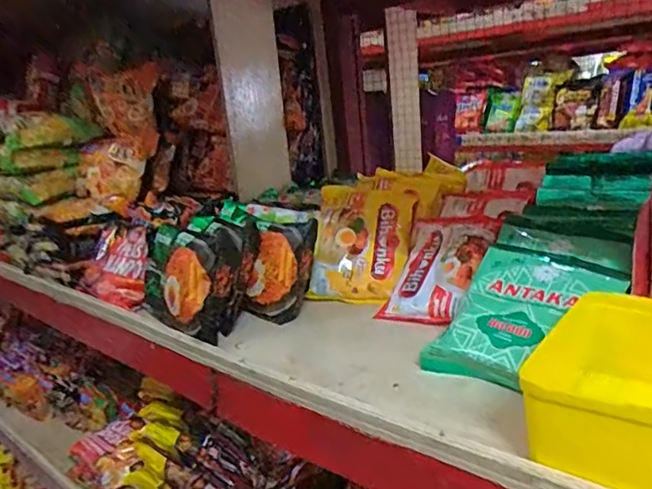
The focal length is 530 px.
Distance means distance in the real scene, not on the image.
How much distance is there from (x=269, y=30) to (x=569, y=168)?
1.364ft

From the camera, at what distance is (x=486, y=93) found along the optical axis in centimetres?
188.9

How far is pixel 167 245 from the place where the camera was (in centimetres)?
55.2

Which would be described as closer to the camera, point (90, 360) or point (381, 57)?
point (381, 57)

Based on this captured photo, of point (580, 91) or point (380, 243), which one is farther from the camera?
point (580, 91)

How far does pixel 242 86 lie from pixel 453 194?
0.973 feet

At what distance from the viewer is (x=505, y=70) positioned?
188.1 centimetres

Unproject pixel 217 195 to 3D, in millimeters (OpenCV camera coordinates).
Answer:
(-144, -65, 712)

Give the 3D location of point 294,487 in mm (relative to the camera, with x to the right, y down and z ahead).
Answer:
(-37, 292, 634)

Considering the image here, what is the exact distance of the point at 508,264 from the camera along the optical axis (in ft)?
1.409

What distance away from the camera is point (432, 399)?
371mm

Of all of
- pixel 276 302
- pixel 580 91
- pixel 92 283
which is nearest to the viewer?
pixel 276 302

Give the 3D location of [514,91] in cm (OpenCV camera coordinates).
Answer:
(68.7, -55.8, 188.1)

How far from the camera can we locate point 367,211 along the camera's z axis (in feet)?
1.953

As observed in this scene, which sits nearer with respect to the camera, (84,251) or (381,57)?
(84,251)

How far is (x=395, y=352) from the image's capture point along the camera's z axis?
0.457 m

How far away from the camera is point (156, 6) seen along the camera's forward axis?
0.677 m

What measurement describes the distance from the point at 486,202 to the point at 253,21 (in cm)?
37.2

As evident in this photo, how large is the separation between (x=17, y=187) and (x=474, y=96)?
156.3cm

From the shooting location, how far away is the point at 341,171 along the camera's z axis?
809 mm

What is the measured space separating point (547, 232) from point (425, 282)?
0.123m

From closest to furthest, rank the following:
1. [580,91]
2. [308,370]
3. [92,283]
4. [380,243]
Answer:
[308,370] < [380,243] < [92,283] < [580,91]

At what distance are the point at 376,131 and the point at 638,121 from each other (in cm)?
102.6
